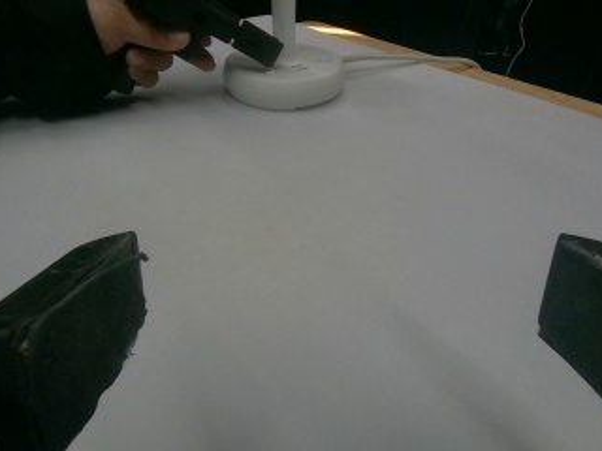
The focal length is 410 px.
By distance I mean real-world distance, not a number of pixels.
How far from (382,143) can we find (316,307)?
0.581 feet

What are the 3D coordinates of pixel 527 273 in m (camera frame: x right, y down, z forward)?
(0.123, 0.026, 0.222)

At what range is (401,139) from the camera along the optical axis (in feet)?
1.104

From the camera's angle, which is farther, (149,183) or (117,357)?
(149,183)

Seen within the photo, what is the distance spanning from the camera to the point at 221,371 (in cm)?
17.3

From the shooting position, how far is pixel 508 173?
29.9 cm

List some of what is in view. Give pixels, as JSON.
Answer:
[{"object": "white cord", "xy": [407, 57]}]

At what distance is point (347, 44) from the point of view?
0.540 m

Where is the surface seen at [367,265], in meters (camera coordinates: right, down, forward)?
(0.036, 0.022, 0.224)

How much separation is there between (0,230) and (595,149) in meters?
0.433

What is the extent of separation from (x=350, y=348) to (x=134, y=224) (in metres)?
0.149

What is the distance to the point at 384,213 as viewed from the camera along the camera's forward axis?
0.261m

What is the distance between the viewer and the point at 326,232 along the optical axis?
245mm

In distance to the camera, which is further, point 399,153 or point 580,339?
point 399,153

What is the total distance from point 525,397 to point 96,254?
0.172 m

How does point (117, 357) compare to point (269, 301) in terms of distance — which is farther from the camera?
point (269, 301)

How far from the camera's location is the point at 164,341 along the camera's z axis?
18.4cm

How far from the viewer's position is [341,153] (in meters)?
0.318
